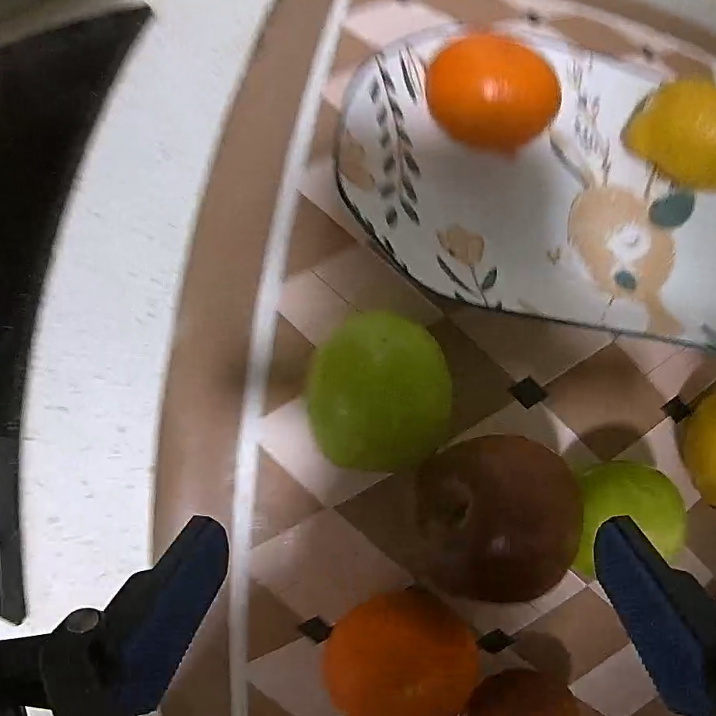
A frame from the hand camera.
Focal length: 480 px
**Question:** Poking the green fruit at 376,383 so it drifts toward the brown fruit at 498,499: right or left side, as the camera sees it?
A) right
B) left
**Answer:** B) left

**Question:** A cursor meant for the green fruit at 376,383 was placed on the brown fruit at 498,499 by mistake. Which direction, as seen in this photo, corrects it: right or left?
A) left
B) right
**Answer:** A) left

